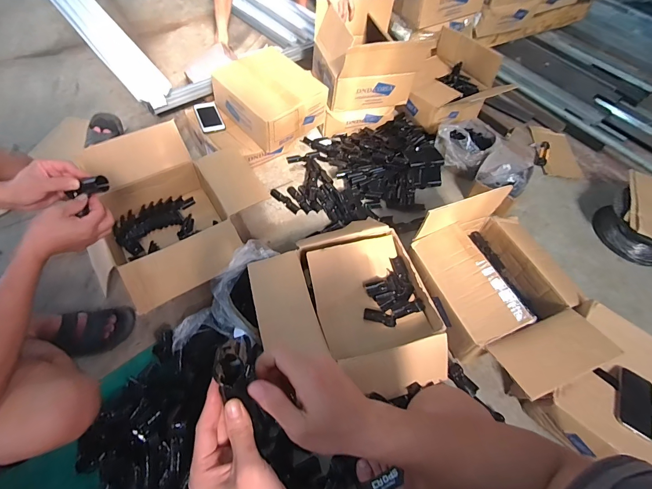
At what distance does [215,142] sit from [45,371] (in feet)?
2.738

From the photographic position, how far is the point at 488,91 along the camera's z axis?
1.405 meters

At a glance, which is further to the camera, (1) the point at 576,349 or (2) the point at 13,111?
(2) the point at 13,111

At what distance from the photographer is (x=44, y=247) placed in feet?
1.942

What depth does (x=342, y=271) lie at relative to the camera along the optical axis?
0.915 m

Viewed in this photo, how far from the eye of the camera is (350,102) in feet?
4.087

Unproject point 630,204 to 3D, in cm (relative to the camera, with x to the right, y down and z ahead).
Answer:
(94.1, -12.4, 109.3)

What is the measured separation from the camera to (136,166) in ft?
3.430

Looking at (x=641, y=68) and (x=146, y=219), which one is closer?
(x=146, y=219)

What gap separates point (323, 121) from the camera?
129.7 centimetres

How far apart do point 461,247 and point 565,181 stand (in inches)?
27.83

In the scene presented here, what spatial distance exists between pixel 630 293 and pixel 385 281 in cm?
73.4

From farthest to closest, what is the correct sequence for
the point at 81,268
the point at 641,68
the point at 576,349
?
1. the point at 641,68
2. the point at 81,268
3. the point at 576,349

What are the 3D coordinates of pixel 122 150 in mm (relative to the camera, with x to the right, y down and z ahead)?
(-603, -280, 1013)

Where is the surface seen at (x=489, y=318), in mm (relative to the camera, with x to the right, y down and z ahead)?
(379, 171, 826)

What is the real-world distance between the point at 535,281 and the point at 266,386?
0.859 m

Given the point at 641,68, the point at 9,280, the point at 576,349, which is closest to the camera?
the point at 9,280

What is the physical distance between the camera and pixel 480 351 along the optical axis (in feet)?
2.641

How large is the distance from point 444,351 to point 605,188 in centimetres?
99.4

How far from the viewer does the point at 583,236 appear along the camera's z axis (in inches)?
45.66

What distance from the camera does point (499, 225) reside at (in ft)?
3.283

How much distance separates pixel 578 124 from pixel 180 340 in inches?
65.19

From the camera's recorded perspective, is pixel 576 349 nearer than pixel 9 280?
No
